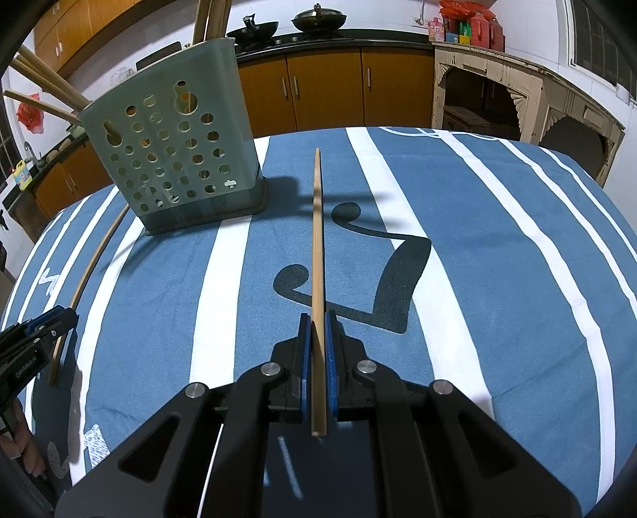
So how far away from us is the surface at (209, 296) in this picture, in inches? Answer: It's 6.0 inches away.
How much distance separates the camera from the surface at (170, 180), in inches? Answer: The camera is 6.6 inches from the surface at (170, 180).
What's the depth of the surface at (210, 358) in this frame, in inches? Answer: The camera is 4.9 inches from the surface at (210, 358).
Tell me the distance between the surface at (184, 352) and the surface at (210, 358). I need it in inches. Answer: Approximately 0.8 inches.
